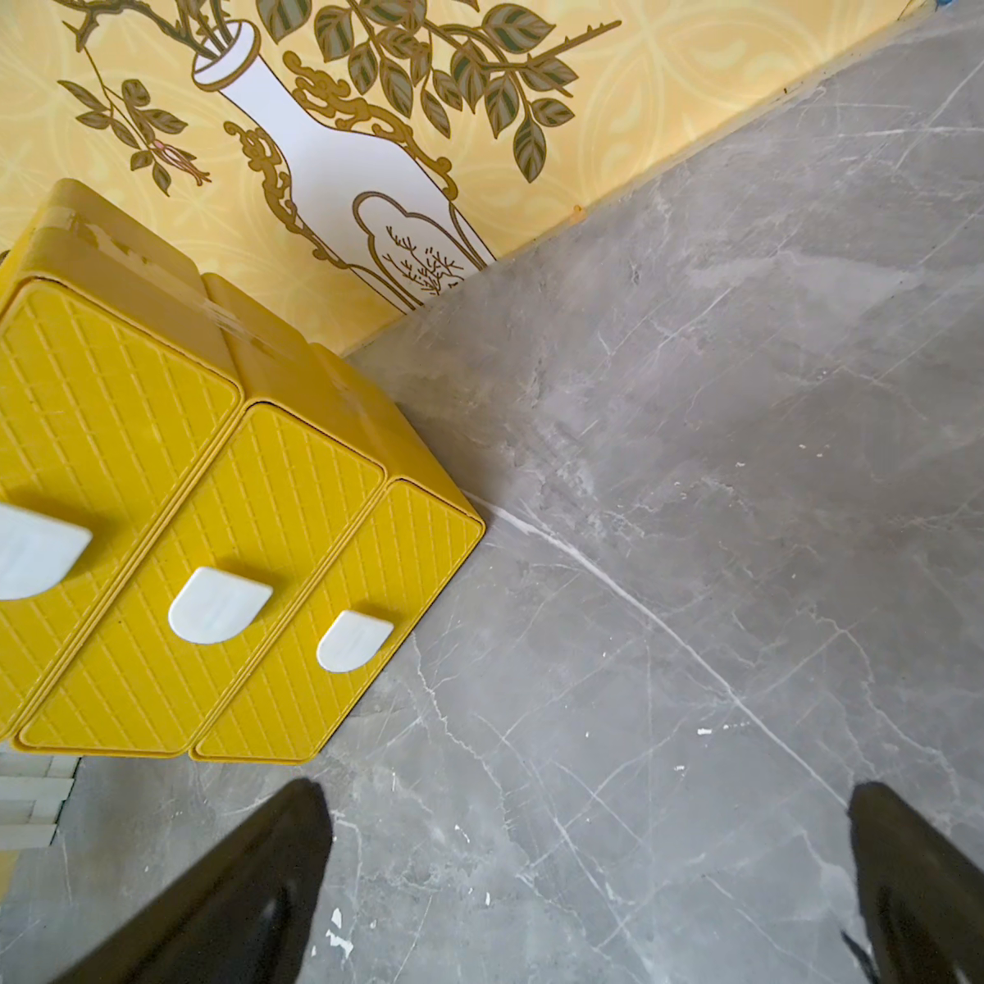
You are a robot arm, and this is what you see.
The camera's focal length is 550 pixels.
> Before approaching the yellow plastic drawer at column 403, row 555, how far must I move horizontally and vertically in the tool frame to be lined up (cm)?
left 9.9 centimeters; down 8.0 centimeters
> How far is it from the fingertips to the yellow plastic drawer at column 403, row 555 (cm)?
23.9 centimeters
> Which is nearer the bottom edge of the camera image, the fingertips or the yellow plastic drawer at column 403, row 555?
the fingertips
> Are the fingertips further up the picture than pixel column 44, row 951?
yes
